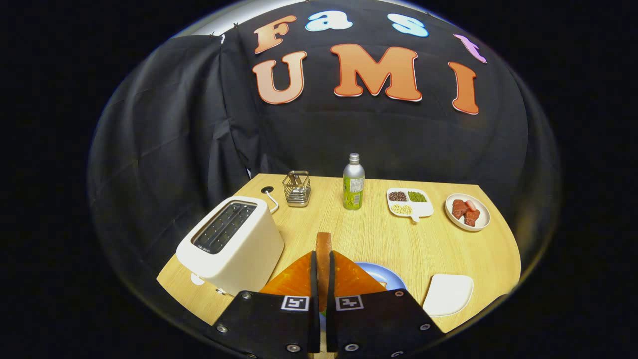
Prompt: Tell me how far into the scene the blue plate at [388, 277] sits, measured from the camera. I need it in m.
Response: The depth is 0.257 m.

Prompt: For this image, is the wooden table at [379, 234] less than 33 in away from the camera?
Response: Yes.

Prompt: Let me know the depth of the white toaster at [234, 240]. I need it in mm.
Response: The camera is 209 mm from the white toaster at [234, 240].

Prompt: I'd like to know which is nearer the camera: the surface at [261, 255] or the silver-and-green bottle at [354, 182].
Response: The surface at [261, 255] is in front.

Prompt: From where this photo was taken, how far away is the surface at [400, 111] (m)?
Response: 0.535 m or so.

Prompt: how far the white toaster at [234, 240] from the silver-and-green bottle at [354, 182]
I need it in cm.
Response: It's about 34.3 cm.

